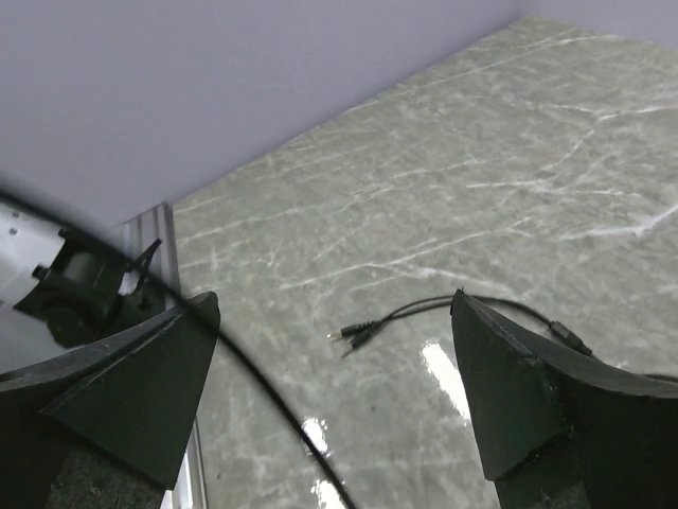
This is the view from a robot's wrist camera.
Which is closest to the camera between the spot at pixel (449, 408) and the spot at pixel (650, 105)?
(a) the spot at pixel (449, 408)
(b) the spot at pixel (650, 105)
(a) the spot at pixel (449, 408)
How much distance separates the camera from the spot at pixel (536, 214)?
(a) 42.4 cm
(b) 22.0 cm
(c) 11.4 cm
(a) 42.4 cm
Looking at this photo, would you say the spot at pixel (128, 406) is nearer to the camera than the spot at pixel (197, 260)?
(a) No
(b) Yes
(b) Yes
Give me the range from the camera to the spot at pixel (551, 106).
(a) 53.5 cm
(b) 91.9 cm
(a) 53.5 cm
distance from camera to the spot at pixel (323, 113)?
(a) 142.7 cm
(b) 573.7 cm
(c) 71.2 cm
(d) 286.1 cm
(c) 71.2 cm
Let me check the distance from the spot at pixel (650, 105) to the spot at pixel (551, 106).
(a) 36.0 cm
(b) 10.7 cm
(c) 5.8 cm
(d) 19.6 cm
(b) 10.7 cm
